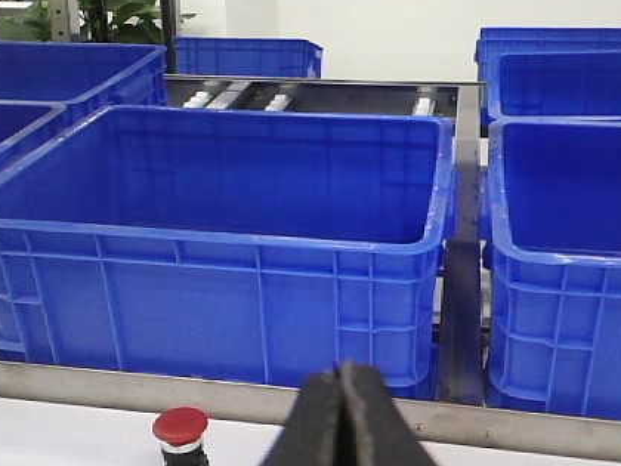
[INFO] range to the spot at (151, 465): 594 mm
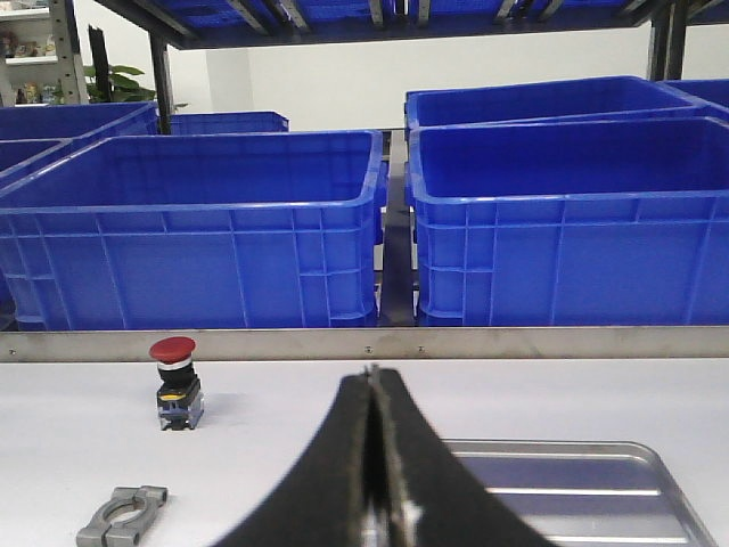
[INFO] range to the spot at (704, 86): 1046 mm
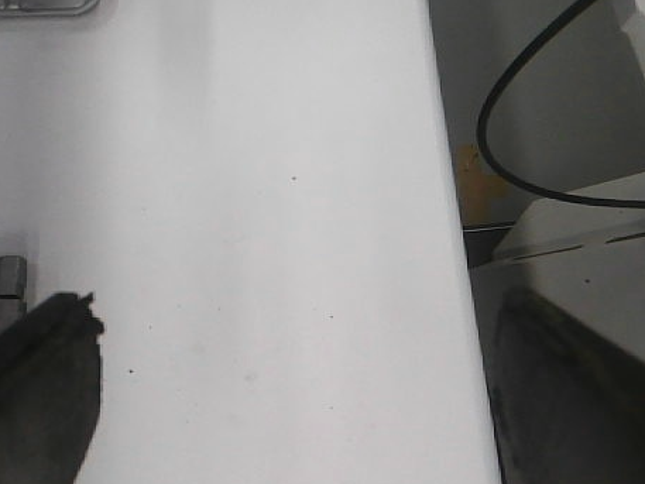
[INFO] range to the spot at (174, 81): 361 mm
